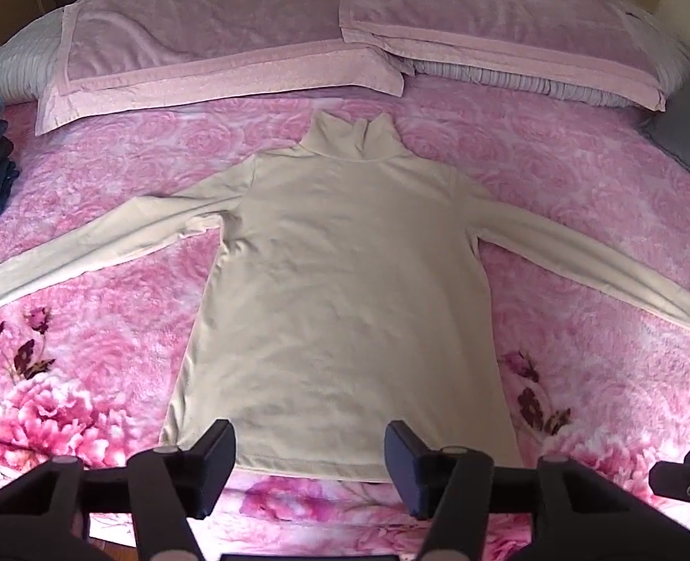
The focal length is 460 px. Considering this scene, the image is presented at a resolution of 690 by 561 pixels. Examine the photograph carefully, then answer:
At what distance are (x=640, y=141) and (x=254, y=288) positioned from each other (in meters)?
0.94

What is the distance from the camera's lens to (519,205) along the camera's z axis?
69.7 cm

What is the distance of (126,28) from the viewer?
0.78 meters

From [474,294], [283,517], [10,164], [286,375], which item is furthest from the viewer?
[10,164]

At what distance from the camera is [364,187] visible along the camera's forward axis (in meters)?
0.70

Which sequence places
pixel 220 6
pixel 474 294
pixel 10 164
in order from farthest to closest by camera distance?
pixel 220 6 > pixel 10 164 > pixel 474 294

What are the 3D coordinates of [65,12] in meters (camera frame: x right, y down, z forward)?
(-0.680, -0.700, 0.847)

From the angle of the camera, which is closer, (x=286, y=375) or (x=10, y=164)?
(x=286, y=375)

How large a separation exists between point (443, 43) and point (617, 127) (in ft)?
1.51

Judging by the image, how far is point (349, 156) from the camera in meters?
0.75

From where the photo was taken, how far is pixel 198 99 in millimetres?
832

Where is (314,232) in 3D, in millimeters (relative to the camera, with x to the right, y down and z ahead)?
(-42, -67, 628)

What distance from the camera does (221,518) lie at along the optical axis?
15.91 inches

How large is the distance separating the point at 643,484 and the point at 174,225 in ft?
2.35

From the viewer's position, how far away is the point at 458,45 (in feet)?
2.74

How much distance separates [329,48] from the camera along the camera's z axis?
799mm

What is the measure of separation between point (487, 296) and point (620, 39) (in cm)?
77.3

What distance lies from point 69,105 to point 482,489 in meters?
0.98

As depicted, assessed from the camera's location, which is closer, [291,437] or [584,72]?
[291,437]

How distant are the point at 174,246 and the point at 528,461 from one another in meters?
0.53

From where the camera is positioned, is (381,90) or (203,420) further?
(381,90)

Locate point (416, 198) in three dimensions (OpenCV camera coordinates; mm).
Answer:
(109, -127, 689)

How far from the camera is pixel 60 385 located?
45.5cm
